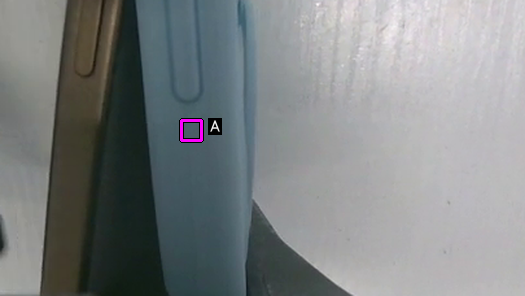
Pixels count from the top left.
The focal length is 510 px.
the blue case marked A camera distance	0.07 m.
